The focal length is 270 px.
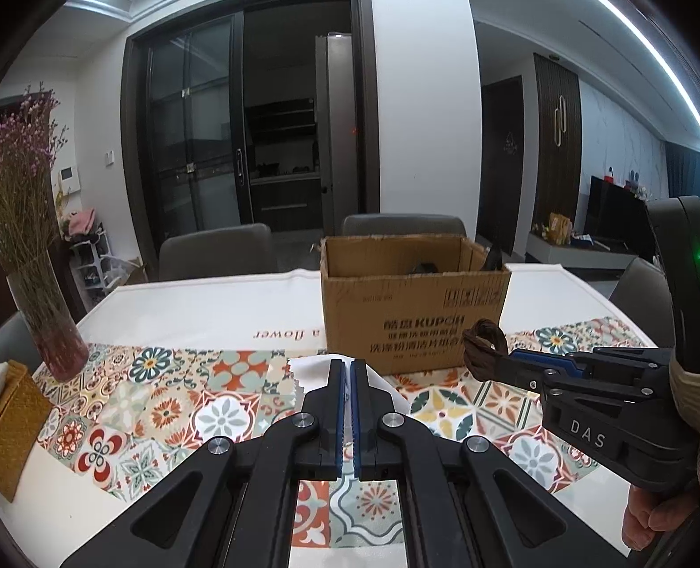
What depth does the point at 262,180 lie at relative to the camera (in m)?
3.12

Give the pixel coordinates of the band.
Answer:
(484, 350)

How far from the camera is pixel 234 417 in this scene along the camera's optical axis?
11.64 inches

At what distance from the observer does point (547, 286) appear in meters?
0.58

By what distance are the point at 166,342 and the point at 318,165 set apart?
10.917 ft

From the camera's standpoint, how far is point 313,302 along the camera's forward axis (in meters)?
0.55

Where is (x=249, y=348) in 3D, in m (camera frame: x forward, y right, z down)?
(0.421, -0.165, 0.106)

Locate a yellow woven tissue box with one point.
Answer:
[17, 418]

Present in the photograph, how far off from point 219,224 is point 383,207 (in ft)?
3.32

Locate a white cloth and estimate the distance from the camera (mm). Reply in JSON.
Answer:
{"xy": [310, 373], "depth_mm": 127}

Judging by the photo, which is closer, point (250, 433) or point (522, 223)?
point (250, 433)

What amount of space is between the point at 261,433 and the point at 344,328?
164 mm

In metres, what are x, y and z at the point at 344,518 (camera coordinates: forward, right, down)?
(0.186, -0.004, 0.220)

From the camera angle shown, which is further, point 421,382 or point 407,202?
point 407,202

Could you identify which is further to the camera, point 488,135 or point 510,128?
point 488,135

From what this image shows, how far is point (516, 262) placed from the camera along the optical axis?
2.60 metres

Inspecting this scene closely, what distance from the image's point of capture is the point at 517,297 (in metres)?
0.54

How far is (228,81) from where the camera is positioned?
113.5 centimetres

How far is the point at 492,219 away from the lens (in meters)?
3.14

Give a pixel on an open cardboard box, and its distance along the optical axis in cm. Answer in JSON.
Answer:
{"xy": [412, 307], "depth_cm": 30.8}

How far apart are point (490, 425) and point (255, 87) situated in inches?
153.20
